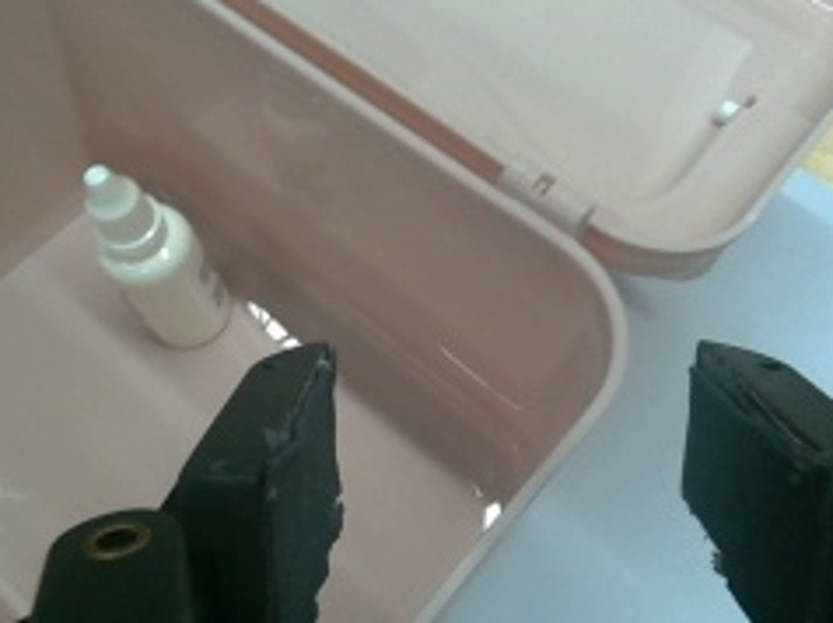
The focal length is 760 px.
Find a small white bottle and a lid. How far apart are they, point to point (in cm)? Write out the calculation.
Small white bottle: at (152, 253), depth ≈ 23.0 cm
Lid: at (631, 68), depth ≈ 22.2 cm
Difference across the image ≈ 15.3 cm
Depth difference = 23.0 − 22.2 = 0.8 cm
Straight-line distance = √(difference across the image² + depth difference²) = √(15.3² + 0.8²) = 15.3 cm
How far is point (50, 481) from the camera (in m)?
0.259
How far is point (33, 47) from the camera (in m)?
0.240
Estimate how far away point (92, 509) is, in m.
0.256
